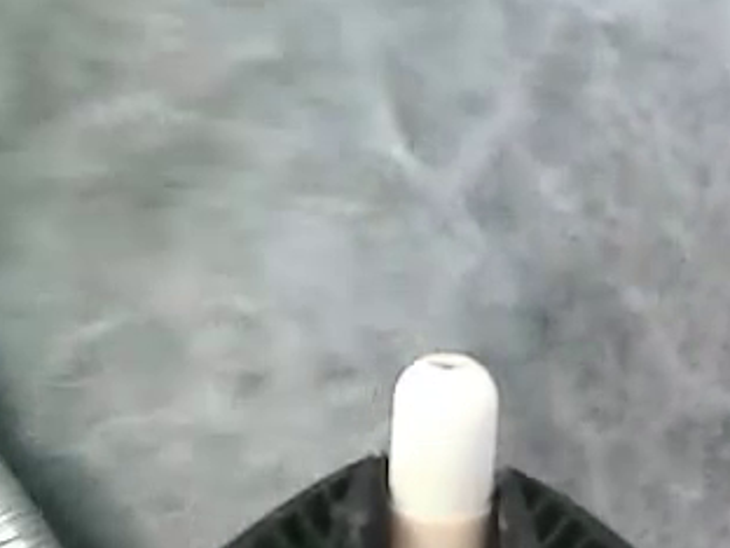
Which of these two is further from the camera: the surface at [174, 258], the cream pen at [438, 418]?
the surface at [174, 258]
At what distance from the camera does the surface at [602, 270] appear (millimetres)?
138 mm
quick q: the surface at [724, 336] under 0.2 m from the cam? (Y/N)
Y
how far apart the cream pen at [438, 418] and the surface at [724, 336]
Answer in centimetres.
4.6 cm
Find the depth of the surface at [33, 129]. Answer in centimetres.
14.2 cm
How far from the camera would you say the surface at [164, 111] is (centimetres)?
13.9 cm
